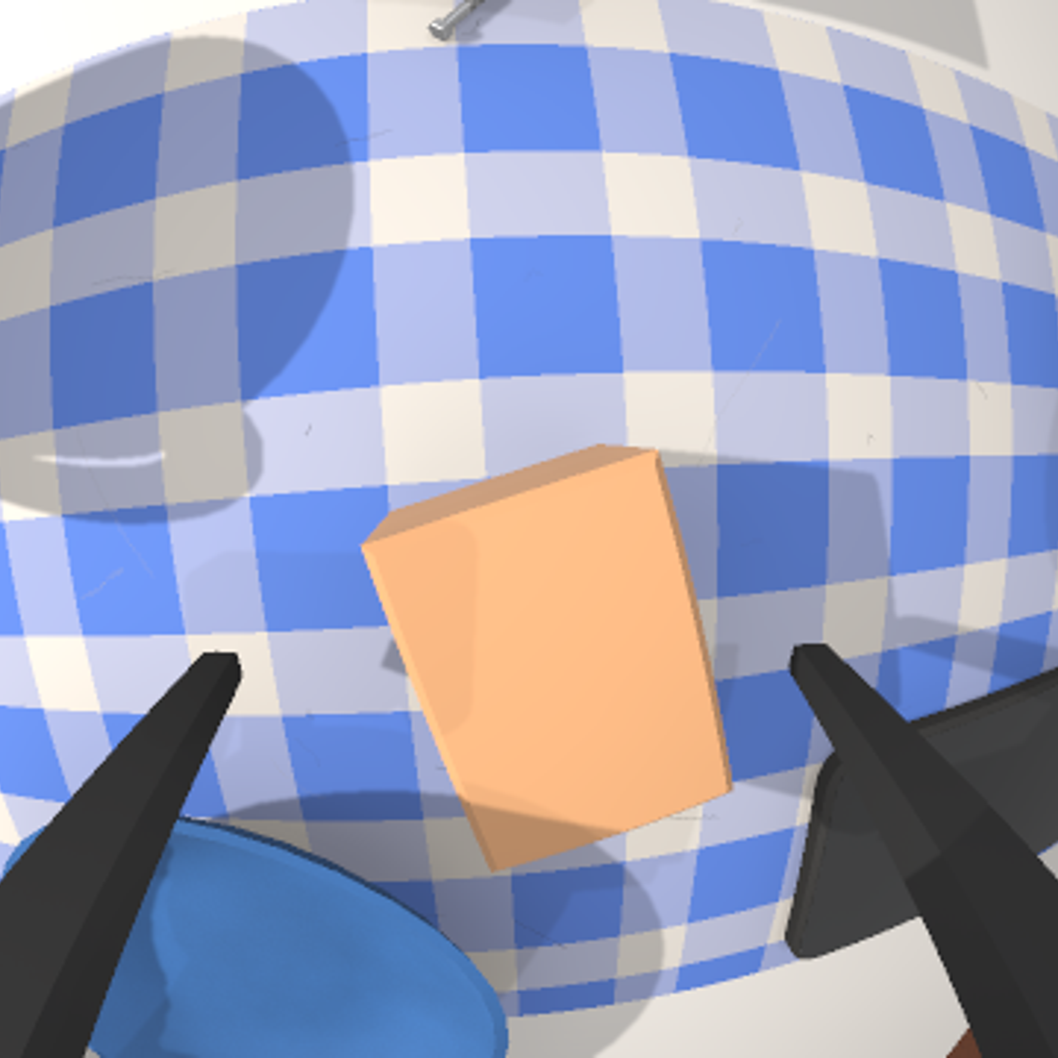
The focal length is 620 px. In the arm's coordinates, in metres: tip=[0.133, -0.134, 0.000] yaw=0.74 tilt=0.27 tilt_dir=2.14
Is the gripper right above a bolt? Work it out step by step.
Bolt: at (454, 19)
Where the gripper would land: (510, 629)
Error right in the image ≈ -0.010 m
Error up in the image ≈ 0.122 m
Image right, in the arm's axes = (cos(yaw), sin(yaw)) = (cos(0.74), sin(0.74)) = (0.738, 0.674)
Image up, in the arm's axes = (-sin(yaw), cos(yaw)) = (-0.674, 0.738)
Move = error right × image right + error up × image up = -0.010 × (0.738, 0.674) + 0.122 × (-0.674, 0.738) = (-0.090, 0.083) m
New position = tip + move = (0.133, -0.134) + (-0.090, 0.083) = (0.043, -0.051) m
Length of the move = √((-0.090)² + 0.083²) = 0.122 m
Lined up (within 0.02 m)? 0.122 ≥ 0.02, so no
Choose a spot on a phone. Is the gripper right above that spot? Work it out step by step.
Phone: at (1009, 753)
Where the gripper would land: (510, 629)
Error right in the image ≈ 0.141 m
Error up in the image ≈ -0.045 m
Image right, in the arm's axes = (cos(yaw), sin(yaw)) = (cos(0.74), sin(0.74)) = (0.738, 0.674)
Image up, in the arm's axes = (-sin(yaw), cos(yaw)) = (-0.674, 0.738)
Move = error right × image right + error up × image up = 0.141 × (0.738, 0.674) + (-0.045) × (-0.674, 0.738) = (0.134, 0.062) m
New position = tip + move = (0.133, -0.134) + (0.134, 0.062) = (0.267, -0.072) m
Length of the move = √(0.134² + 0.062²) = 0.148 m
Lined up (within 0.02 m)? 0.148 ≥ 0.02, so no
